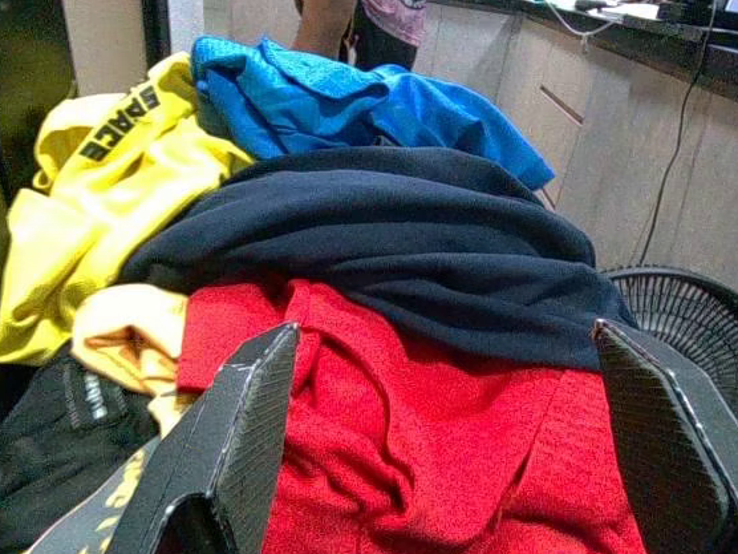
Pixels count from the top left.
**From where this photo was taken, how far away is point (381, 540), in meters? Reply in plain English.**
Its depth is about 0.202 m.

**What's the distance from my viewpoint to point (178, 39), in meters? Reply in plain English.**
Close to 1.074 m.

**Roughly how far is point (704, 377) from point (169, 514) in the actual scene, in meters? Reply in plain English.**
roughly 0.077 m

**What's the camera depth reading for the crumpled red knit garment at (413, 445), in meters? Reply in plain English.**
0.229 m from the camera.

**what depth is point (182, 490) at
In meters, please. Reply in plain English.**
That's 0.067 m.

